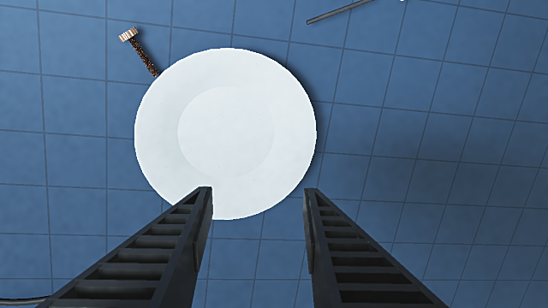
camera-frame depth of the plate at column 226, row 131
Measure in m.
About 0.342 m.
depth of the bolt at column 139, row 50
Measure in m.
About 0.303 m.
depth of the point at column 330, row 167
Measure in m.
About 0.375 m.
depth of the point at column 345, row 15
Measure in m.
About 0.329 m.
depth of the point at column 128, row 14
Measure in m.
About 0.302 m.
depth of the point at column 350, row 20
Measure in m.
About 0.331 m.
